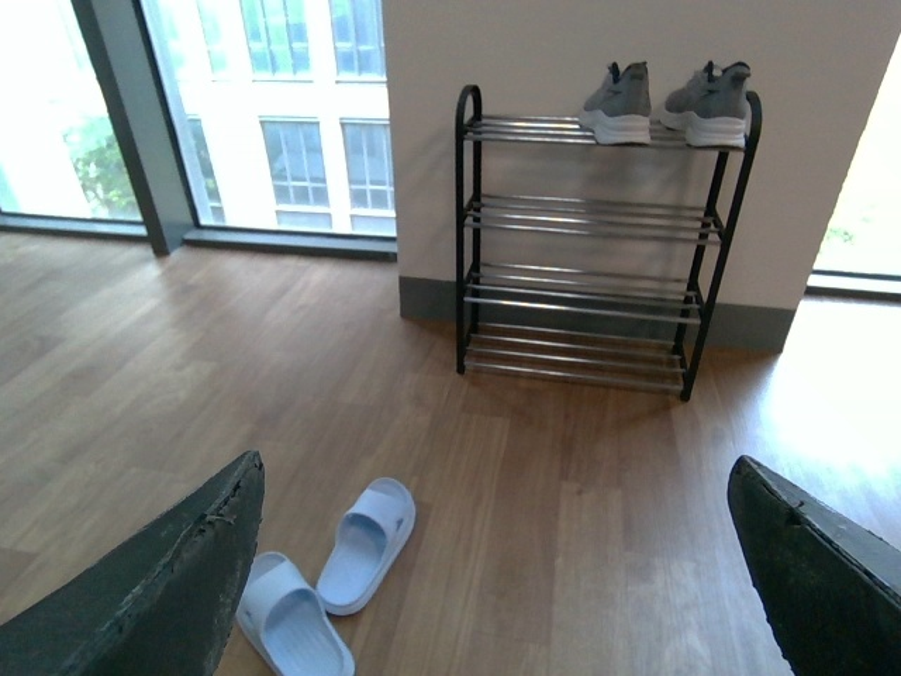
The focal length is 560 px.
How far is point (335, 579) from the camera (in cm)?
70.8
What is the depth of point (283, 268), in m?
1.549
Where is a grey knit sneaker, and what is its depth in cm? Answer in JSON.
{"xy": [614, 113], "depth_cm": 83.1}
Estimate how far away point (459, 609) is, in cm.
69.5
